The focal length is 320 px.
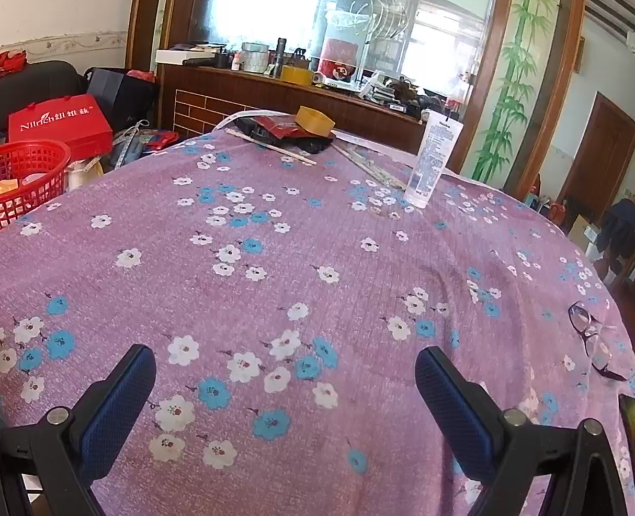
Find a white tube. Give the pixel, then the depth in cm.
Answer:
[433,158], 48.1 cm

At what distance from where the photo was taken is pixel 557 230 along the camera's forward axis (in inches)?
26.84

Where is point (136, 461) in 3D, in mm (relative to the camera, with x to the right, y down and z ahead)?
(-92, 109, 124)

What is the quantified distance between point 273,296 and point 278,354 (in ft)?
0.198

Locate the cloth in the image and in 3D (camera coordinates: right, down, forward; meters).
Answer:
(292,260), at (-0.025, 0.003, 0.314)

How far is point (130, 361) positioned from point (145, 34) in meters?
1.682

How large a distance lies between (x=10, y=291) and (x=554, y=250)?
865mm

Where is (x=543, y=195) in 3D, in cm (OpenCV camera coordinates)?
(303.6, -80.3, 345.7)

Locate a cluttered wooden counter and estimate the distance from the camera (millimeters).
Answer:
(292, 88), 928 millimeters

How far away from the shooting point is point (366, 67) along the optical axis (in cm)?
98.9

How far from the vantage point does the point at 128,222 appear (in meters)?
0.297

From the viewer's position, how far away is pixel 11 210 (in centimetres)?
24.0

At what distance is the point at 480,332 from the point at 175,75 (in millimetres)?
1367

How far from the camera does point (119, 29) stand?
3.723 ft

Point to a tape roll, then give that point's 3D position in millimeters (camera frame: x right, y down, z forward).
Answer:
[315, 122], at (0, -258, 575)

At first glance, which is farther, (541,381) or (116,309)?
(541,381)

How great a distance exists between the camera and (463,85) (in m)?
0.898

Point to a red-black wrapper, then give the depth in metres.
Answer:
(286, 132), 0.542 metres

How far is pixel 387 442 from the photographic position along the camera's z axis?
0.181 m

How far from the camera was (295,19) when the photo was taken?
0.976 metres

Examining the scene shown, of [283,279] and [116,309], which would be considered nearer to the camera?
[116,309]

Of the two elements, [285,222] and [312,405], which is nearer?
[312,405]
